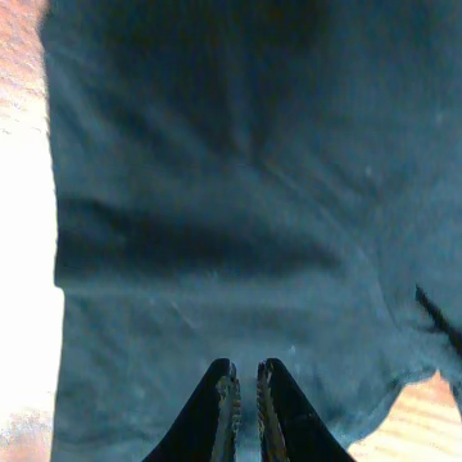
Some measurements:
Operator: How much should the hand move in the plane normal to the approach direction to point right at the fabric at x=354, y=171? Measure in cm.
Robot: 3.6 centimetres right, then 2.9 centimetres up
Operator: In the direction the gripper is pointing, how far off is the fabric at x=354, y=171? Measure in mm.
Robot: 64 millimetres
